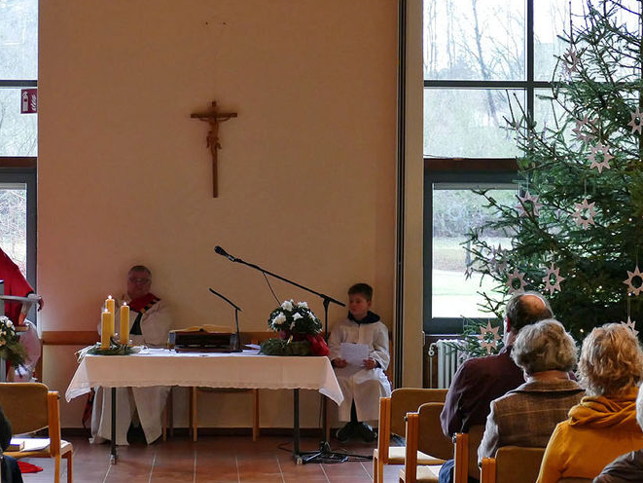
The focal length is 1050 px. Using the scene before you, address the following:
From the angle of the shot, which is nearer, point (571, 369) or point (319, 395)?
point (571, 369)

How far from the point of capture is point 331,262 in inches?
345

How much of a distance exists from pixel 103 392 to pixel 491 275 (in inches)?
128

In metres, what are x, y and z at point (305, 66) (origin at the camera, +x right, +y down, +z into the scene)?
(-0.13, -1.46, 8.74)

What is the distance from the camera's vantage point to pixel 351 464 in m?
7.38

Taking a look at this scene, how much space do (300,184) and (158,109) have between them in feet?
4.38

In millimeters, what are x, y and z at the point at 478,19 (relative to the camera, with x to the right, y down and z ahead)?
(1405, -1988, 9465)

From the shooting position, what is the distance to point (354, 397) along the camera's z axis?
8.33 meters

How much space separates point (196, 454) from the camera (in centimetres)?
770

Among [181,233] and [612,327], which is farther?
[181,233]

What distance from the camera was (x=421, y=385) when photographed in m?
8.97

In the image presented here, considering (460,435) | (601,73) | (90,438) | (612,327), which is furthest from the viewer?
(90,438)

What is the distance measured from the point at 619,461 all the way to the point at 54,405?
10.3 ft

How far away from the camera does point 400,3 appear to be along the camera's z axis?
8.71 meters

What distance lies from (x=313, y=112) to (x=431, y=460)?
4.31 metres

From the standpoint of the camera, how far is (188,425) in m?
8.57

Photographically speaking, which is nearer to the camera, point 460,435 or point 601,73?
point 460,435

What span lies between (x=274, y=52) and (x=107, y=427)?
3.35m

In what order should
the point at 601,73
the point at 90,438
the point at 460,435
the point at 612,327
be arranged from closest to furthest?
the point at 612,327 < the point at 460,435 < the point at 601,73 < the point at 90,438

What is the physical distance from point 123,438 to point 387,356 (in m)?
2.20

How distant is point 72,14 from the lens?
8.57 m

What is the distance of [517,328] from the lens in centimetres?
434

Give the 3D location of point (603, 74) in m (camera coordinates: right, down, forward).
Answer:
(1.76, -1.04, 6.61)
